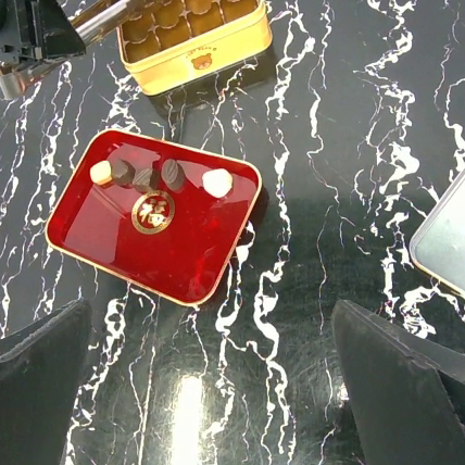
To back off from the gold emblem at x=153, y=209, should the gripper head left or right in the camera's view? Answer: right
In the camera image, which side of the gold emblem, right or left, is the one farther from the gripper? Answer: left
